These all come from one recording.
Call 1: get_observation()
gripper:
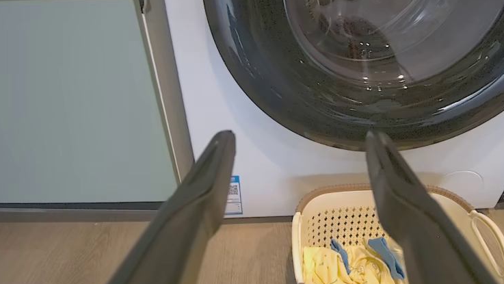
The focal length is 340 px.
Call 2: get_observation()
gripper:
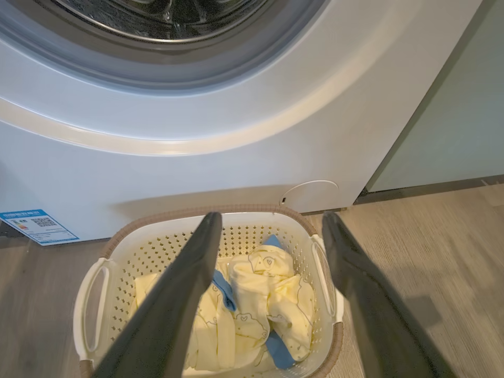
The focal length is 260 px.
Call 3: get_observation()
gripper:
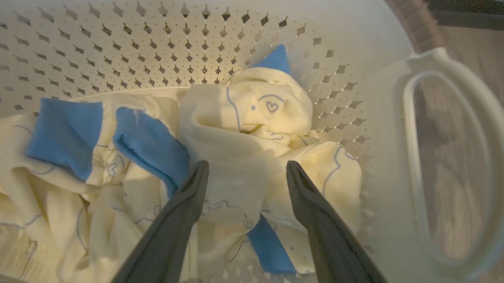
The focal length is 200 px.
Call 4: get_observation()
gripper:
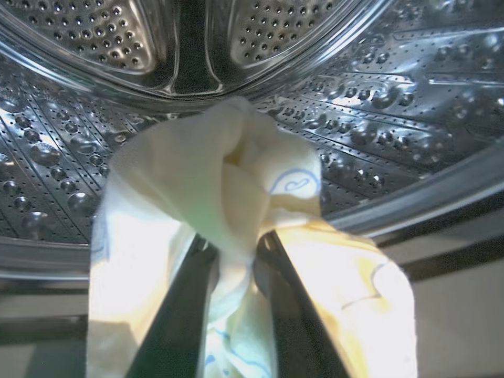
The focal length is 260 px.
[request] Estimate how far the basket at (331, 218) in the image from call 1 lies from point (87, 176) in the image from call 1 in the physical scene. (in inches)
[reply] Point (87, 176) in the image from call 1 and the basket at (331, 218) in the image from call 1 are 17.4 in apart.
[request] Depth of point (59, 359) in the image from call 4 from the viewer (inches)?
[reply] Looking through the camera, point (59, 359) in the image from call 4 is about 4.6 in away.
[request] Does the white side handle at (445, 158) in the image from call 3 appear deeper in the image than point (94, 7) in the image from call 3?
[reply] Yes
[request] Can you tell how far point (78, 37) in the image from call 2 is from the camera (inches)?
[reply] Point (78, 37) in the image from call 2 has a depth from the camera of 9.4 in.
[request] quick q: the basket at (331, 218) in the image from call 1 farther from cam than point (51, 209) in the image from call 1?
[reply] No
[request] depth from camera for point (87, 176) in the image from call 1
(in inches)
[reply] Measured from the camera, point (87, 176) in the image from call 1 is 25.8 in away.
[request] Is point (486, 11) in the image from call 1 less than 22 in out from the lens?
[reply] Yes
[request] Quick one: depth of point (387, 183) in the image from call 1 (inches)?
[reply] The depth of point (387, 183) in the image from call 1 is 3.1 in.
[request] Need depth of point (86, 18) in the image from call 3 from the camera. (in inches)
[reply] Point (86, 18) in the image from call 3 appears at a camera distance of 4.4 in.
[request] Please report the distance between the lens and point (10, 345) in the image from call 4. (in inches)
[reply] The picture puts point (10, 345) in the image from call 4 at a depth of 4.2 in.
